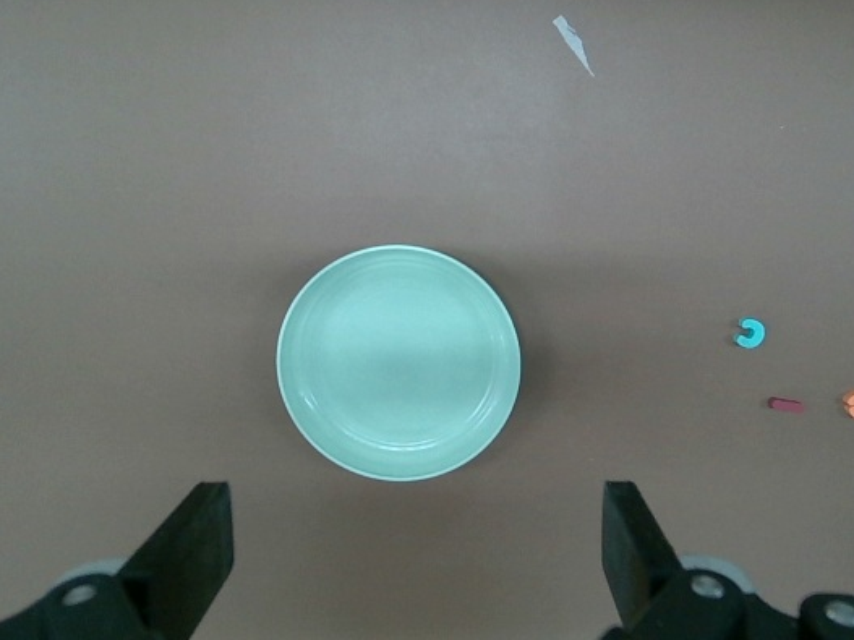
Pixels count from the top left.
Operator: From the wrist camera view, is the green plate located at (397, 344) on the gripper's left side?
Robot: Yes
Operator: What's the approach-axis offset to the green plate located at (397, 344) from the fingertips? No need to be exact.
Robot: About 14 in
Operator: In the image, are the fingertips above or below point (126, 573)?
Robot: Above
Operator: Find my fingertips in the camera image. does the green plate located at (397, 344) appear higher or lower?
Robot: Higher
